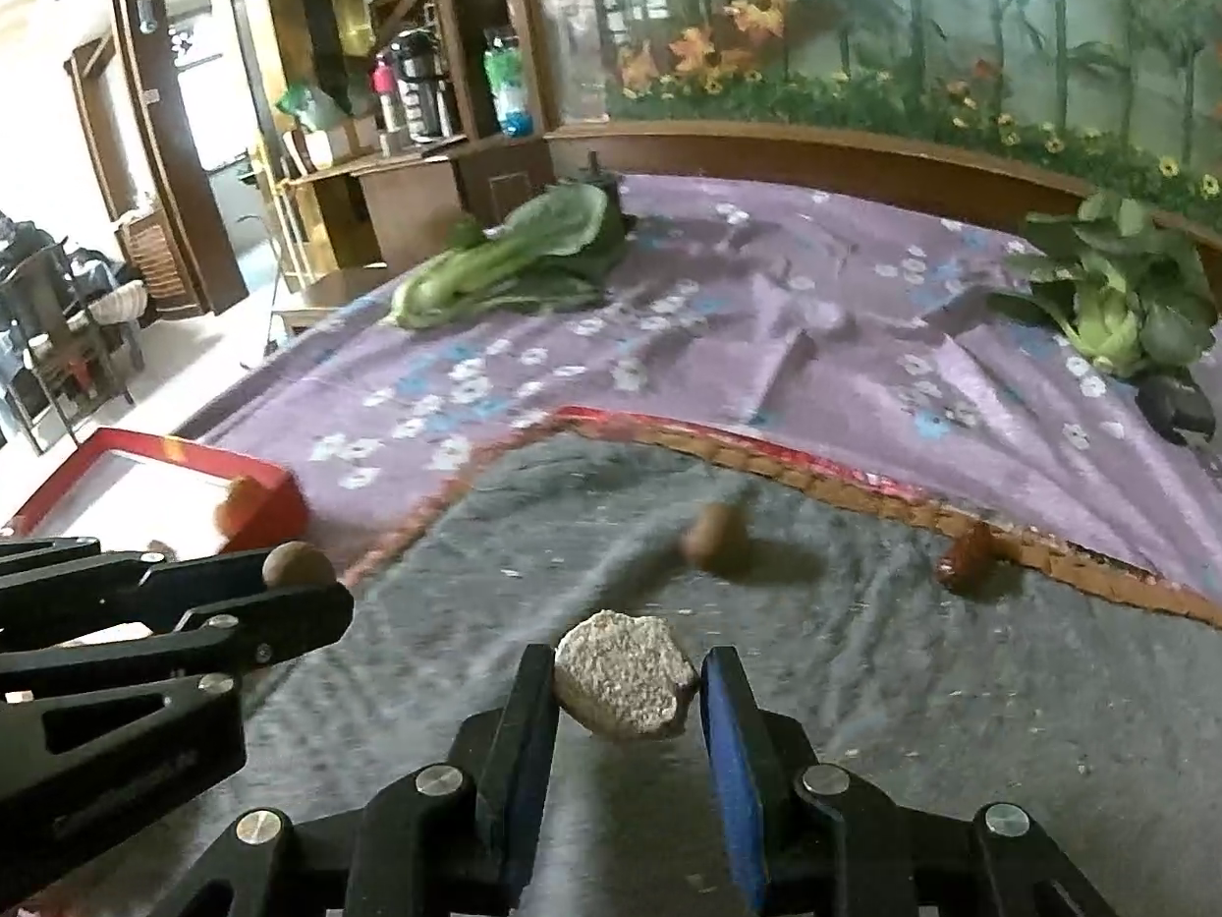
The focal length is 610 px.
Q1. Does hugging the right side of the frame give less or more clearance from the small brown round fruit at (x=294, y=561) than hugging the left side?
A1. more

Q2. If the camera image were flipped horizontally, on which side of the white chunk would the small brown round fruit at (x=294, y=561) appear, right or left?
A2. right

